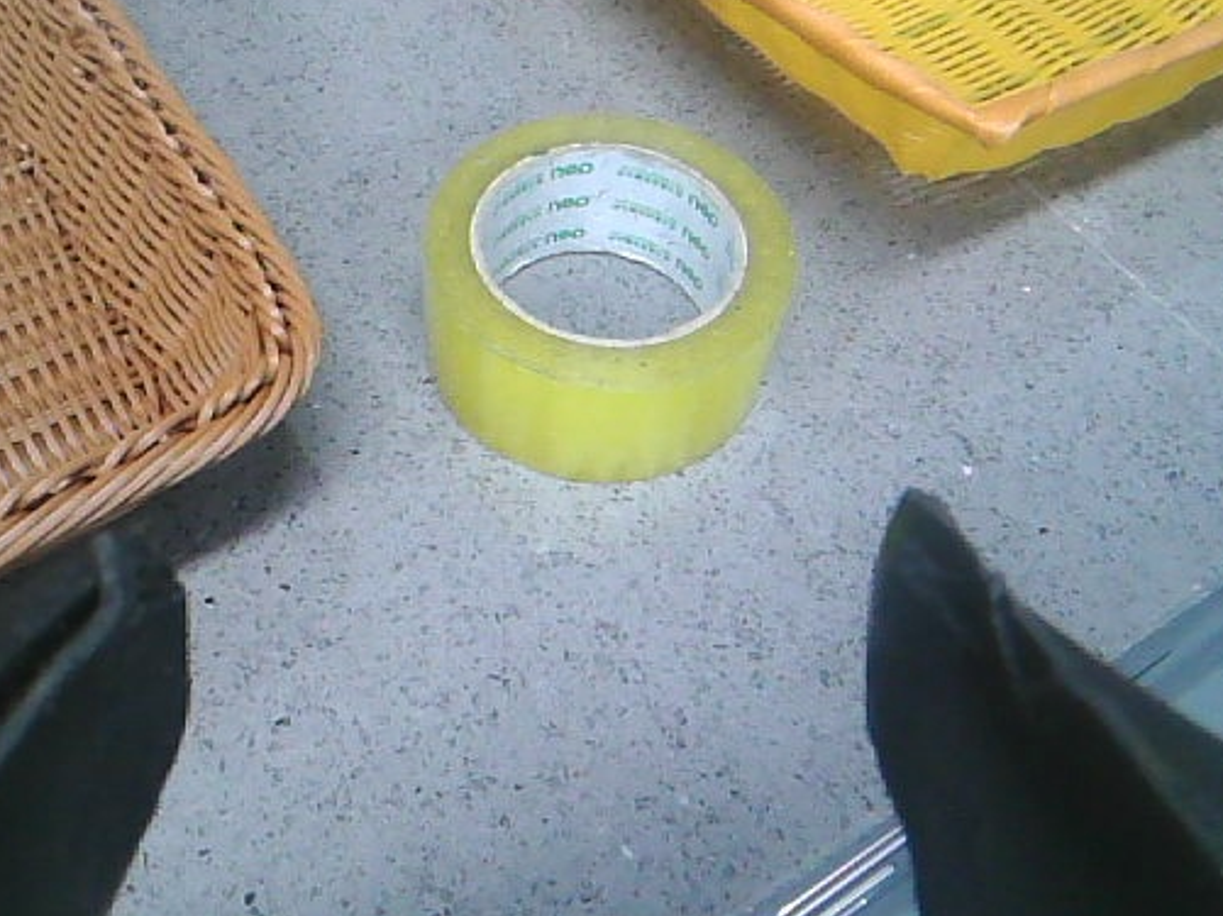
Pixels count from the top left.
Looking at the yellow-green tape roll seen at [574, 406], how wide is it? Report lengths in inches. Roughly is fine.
4 in.

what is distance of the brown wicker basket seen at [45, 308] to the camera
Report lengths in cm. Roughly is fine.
36 cm.

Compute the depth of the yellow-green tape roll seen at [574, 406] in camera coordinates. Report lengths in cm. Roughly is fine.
33 cm.

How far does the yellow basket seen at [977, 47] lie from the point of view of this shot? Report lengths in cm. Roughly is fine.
47 cm.

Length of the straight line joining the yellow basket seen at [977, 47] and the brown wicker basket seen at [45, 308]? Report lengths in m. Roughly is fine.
0.35 m.

